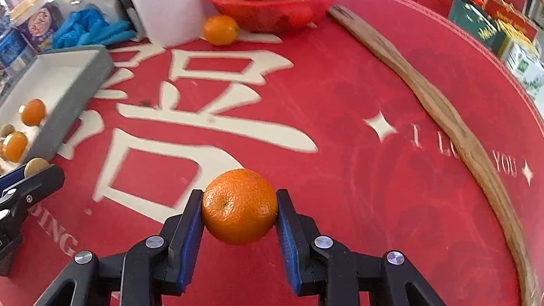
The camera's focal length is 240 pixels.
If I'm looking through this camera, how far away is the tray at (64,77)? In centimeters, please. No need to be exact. Around 28 cm.
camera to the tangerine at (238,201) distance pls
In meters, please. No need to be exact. Depth: 0.10 m.
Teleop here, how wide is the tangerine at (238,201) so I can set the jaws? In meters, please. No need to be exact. About 0.03 m across.
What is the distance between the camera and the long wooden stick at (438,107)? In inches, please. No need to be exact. About 6 in from the camera.
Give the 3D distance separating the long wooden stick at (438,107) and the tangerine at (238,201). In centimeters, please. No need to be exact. Roughly 19 cm in a straight line.
